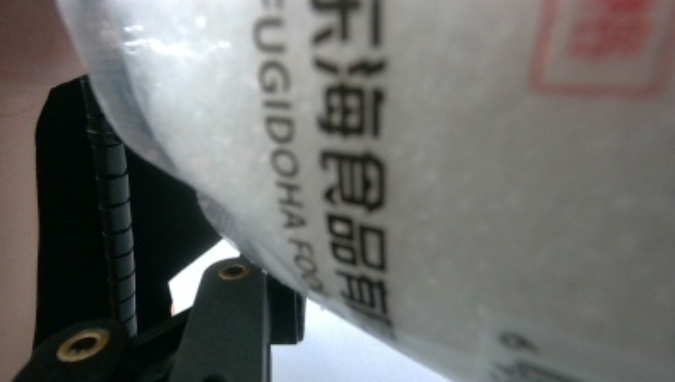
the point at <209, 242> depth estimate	43 cm.
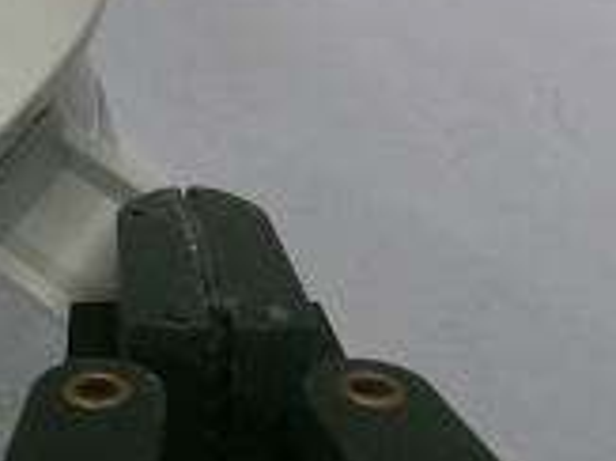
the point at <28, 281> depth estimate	9 cm.
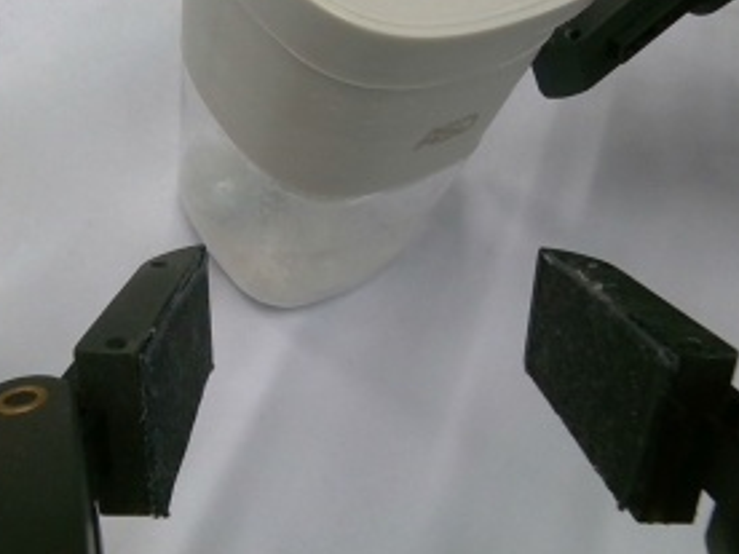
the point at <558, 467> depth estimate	20 cm.
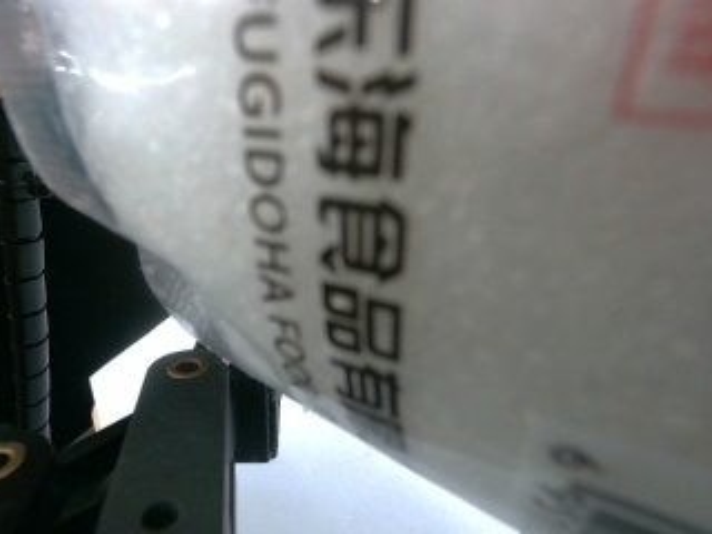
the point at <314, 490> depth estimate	24 cm.
